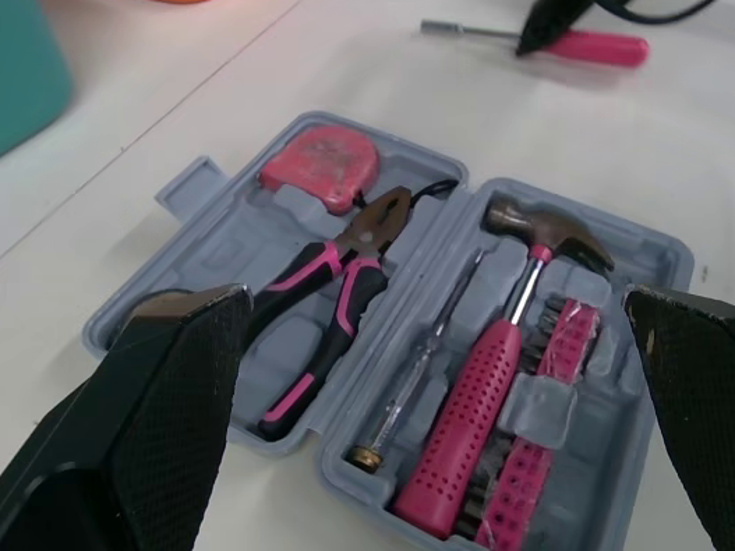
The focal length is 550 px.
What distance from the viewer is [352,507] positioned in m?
0.231

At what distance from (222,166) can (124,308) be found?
122 mm

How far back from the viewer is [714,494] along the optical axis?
7.4 centimetres

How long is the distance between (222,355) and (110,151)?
33.4 centimetres

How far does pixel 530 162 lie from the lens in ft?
1.160

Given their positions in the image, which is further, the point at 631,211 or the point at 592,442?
the point at 631,211

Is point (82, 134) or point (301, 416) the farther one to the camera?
point (82, 134)

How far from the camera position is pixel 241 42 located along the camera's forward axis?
1.463ft

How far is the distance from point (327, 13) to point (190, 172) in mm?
246

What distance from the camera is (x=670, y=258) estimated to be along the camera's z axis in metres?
0.286

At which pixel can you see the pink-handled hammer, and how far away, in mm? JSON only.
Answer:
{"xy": [499, 345], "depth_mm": 255}

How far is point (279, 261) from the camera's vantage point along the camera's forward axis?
29.6 centimetres

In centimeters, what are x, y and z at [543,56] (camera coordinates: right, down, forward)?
(14.0, -17.4, 42.4)

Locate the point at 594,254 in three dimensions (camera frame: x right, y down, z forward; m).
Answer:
(0.120, -0.011, 0.285)

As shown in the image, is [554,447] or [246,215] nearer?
[554,447]

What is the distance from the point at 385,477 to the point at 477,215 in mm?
149

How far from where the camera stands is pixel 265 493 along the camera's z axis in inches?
9.29

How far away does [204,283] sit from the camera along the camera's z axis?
290 mm
